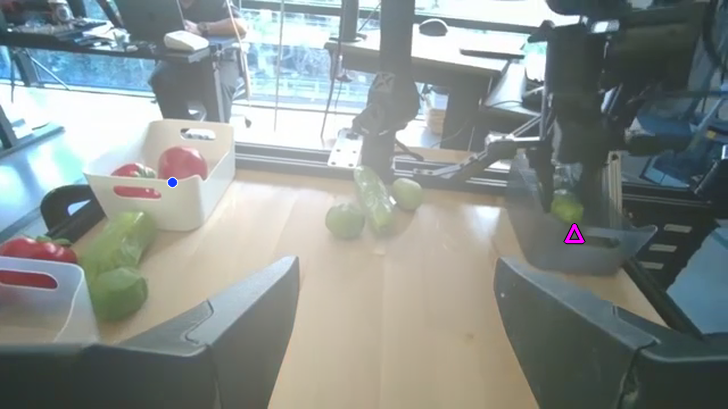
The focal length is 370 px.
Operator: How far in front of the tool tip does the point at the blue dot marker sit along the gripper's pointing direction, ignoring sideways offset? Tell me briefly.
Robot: About 12.9 in along the axis.
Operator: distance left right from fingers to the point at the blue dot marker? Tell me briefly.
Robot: Best guess: 9.7 in to the left.
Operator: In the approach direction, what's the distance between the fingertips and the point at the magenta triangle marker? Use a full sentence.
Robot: The point at the magenta triangle marker is 12.3 in ahead.
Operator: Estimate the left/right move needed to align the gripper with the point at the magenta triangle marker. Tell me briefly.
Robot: Roughly 9.5 in to the right.
